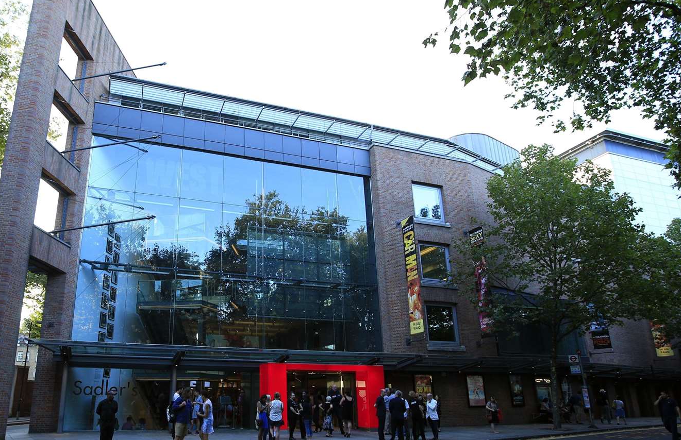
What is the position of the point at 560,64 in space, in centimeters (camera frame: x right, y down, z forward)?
(478, -339, 1154)

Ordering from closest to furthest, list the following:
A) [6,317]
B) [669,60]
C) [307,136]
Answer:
[669,60] < [6,317] < [307,136]

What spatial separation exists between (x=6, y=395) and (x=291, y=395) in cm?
872

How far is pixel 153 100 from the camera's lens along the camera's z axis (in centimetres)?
2435

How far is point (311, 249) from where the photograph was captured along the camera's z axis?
24.6 metres

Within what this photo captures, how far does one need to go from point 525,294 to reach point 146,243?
67.3ft

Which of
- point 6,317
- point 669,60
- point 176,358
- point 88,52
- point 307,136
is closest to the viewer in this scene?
point 669,60

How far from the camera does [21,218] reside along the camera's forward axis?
16926 millimetres

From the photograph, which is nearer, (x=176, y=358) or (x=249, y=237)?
(x=176, y=358)

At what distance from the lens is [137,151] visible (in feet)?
73.1

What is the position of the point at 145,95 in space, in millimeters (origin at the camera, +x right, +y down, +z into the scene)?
(-9219, -5881, 24239)

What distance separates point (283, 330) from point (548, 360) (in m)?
13.8

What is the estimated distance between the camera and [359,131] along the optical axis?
28.7 m

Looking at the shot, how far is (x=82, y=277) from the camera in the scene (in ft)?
65.3

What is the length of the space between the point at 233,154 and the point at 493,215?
13.9 metres

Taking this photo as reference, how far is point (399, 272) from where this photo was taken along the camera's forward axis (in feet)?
83.6

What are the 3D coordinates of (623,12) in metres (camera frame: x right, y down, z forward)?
(4.28, -3.15, 8.07)

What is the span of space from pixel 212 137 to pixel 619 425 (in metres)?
24.1

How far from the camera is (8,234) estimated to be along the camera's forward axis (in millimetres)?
16449

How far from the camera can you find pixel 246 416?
845 inches

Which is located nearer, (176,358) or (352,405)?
(176,358)

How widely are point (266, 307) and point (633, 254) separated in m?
15.9
